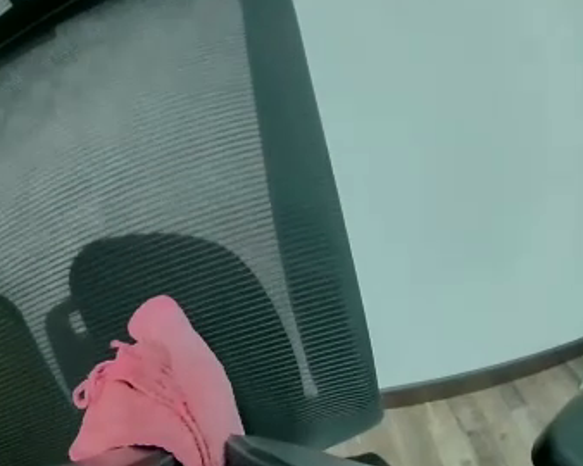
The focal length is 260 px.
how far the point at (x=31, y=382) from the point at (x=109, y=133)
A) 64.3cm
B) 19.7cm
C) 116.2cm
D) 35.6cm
B
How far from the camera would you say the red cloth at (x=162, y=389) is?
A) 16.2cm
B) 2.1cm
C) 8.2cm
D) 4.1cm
C
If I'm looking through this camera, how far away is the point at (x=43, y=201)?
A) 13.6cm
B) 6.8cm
A
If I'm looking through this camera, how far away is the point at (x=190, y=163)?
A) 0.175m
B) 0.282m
A
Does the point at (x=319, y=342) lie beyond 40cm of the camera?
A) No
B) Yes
A
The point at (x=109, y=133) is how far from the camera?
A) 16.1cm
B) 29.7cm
A
